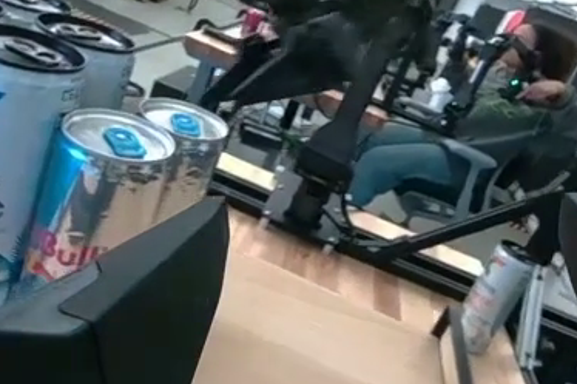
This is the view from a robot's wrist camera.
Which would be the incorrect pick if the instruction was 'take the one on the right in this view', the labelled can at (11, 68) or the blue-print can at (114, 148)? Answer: the labelled can
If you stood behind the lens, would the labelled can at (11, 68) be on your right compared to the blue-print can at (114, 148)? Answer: no
